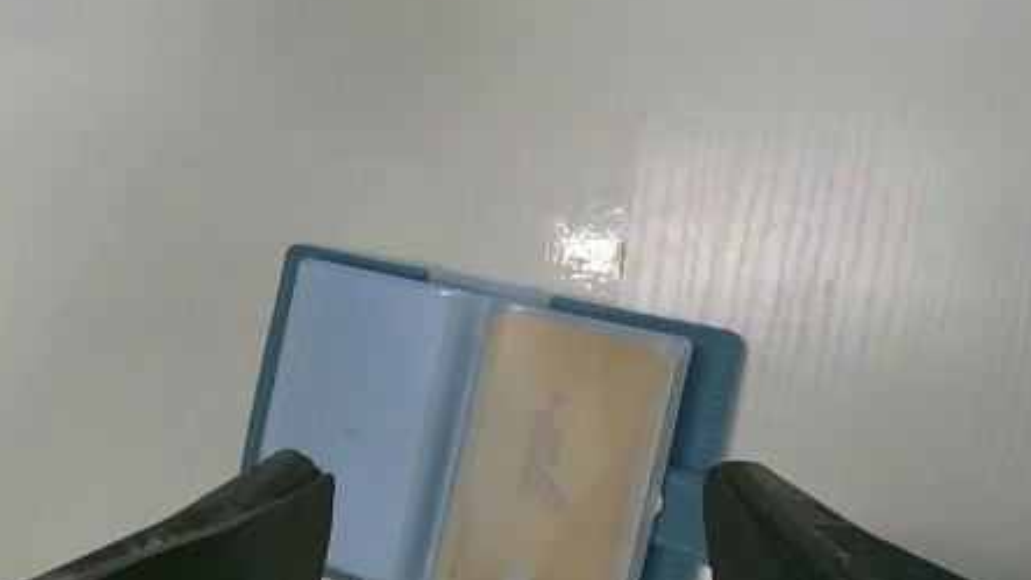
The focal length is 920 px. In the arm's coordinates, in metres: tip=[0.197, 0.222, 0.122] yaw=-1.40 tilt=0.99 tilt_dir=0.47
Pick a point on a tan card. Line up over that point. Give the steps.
Tan card: pixel (569, 413)
Where the gripper would land: (686, 456)
Offset right in the image ≈ -0.033 m
Offset up in the image ≈ 0.012 m
Image right, in the arm's axes = (cos(yaw), sin(yaw)) = (cos(-1.40), sin(-1.40)) = (0.170, -0.985)
Image up, in the arm's axes = (-sin(yaw), cos(yaw)) = (0.985, 0.170)
Move = offset right · image right + offset up · image up = -0.033 · (0.170, -0.985) + 0.012 · (0.985, 0.170) = (0.006, 0.035) m
New position = tip + move = (0.197, 0.222) + (0.006, 0.035) = (0.203, 0.257) m
Length of the move = √(0.006² + 0.035²) = 0.036 m
Lined up before moving (within 0.02 m)? 0.036 ≥ 0.02, so no
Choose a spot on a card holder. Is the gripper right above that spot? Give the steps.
Card holder: pixel (517, 443)
Where the gripper would land: (686, 456)
Offset right in the image ≈ -0.050 m
Offset up in the image ≈ 0.003 m
Image right, in the arm's axes = (cos(yaw), sin(yaw)) = (cos(-1.40), sin(-1.40)) = (0.170, -0.985)
Image up, in the arm's axes = (-sin(yaw), cos(yaw)) = (0.985, 0.170)
Move = offset right · image right + offset up · image up = -0.050 · (0.170, -0.985) + 0.003 · (0.985, 0.170) = (-0.006, 0.050) m
New position = tip + move = (0.197, 0.222) + (-0.006, 0.050) = (0.191, 0.272) m
Length of the move = √((-0.006)² + 0.050²) = 0.050 m
Lined up (within 0.02 m)? 0.050 ≥ 0.02, so no
